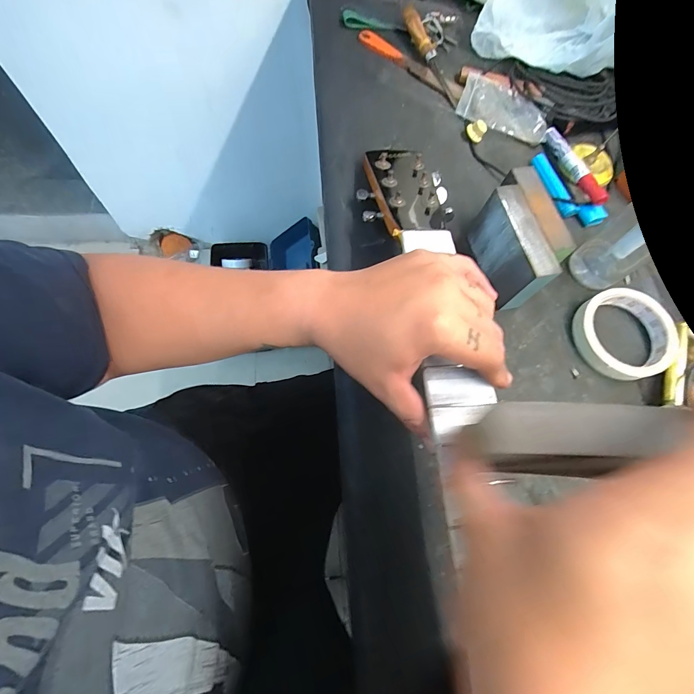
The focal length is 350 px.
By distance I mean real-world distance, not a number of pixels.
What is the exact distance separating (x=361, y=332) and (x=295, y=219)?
98.1 centimetres

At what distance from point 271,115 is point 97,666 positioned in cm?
95.2

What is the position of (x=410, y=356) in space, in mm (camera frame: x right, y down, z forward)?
(42, 6, 228)

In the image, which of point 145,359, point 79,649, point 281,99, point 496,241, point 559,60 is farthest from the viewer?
point 281,99

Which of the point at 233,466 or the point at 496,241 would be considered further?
the point at 233,466

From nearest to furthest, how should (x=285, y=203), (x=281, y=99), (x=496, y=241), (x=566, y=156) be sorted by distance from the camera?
(x=496, y=241)
(x=566, y=156)
(x=281, y=99)
(x=285, y=203)

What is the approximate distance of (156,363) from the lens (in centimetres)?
31.6

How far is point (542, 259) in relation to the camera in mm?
309

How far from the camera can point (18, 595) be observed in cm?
16.0

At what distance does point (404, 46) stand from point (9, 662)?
707mm

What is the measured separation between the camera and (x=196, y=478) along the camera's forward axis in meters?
0.343

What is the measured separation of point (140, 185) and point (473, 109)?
3.378 ft

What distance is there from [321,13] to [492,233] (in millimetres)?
500

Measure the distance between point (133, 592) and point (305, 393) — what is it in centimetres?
34.9

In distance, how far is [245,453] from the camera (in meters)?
0.537

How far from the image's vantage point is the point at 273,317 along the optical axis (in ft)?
0.838

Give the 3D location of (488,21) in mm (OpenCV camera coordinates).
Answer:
(194, -446, 477)

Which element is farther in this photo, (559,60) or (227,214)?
(227,214)

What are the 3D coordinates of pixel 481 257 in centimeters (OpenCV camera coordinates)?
(14.6, -9.7, 37.7)

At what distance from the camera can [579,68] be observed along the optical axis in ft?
1.554

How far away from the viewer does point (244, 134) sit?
884 mm

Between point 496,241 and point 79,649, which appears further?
point 496,241

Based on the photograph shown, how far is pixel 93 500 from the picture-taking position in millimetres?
214
